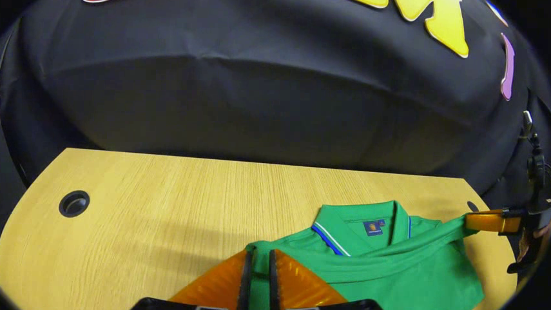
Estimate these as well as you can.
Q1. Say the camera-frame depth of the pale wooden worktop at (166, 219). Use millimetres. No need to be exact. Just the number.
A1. 205

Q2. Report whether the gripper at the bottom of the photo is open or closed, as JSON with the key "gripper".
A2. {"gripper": "closed"}

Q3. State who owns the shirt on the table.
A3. Can't tell from the photo.

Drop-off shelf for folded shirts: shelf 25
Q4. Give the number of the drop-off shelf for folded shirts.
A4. Folded shirts should go on shelf 25.

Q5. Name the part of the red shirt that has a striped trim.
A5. The collar, but the shirt is green.

